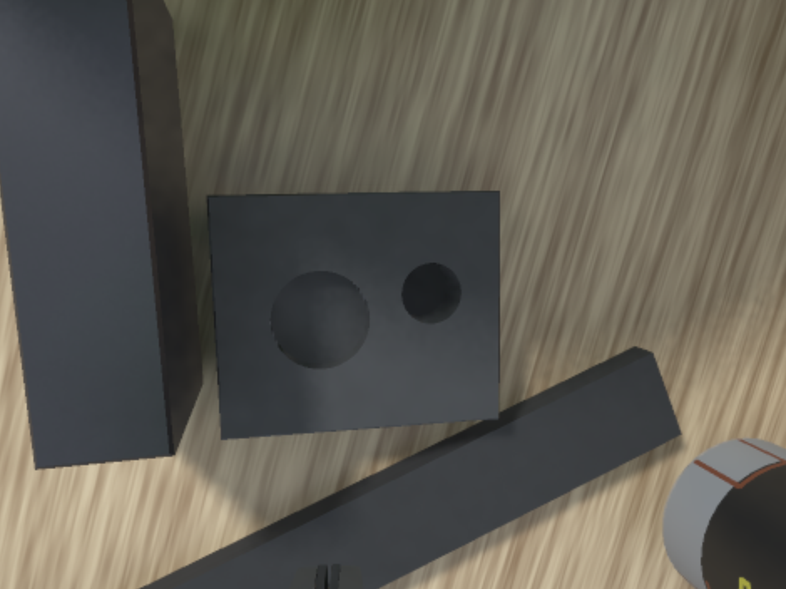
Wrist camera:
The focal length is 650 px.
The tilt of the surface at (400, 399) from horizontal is 0°.
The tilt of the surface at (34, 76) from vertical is 90°.
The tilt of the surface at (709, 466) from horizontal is 90°.
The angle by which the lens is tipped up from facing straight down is 13°.
